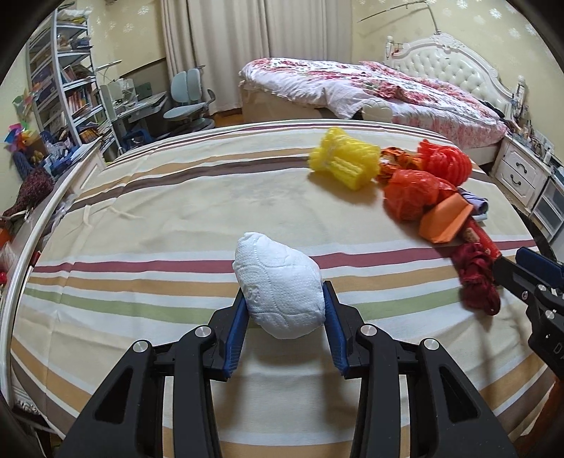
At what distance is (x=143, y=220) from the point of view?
0.644 ft

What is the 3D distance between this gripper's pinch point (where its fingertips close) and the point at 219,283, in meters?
0.05

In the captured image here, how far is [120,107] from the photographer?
1.25m

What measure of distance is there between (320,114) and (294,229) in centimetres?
71.4

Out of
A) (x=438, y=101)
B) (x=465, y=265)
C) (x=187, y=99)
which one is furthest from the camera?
(x=187, y=99)

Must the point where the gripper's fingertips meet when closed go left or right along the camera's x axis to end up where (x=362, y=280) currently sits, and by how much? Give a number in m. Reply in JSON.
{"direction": "right", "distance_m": 0.053}

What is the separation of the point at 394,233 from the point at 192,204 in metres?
0.19

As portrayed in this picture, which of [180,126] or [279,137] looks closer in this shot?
[279,137]

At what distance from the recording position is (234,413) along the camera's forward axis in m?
0.09

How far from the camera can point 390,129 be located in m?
0.33

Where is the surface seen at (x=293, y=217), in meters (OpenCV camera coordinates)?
(0.007, -0.017, 0.184)

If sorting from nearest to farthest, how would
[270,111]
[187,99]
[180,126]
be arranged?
1. [270,111]
2. [187,99]
3. [180,126]

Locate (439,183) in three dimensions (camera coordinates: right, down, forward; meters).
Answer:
(0.138, -0.048, 0.153)

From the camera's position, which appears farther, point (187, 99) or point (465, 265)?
point (187, 99)

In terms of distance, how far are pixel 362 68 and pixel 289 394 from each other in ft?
8.21

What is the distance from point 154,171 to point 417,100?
2.939 ft

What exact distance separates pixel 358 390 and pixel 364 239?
0.11 m

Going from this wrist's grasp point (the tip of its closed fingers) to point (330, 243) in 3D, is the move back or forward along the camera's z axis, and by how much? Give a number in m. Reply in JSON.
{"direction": "forward", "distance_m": 0.032}

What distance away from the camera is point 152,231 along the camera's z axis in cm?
18.4

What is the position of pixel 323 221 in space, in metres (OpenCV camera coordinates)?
(0.032, -0.013, 0.179)

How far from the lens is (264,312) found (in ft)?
0.32

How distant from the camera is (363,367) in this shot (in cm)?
6.1

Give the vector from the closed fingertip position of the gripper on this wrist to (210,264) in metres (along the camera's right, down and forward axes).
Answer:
(-0.056, -0.014, 0.025)

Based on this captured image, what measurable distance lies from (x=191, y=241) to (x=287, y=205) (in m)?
0.09

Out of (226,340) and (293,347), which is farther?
(293,347)

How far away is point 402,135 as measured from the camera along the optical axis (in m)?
0.31

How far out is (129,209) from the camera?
212 mm
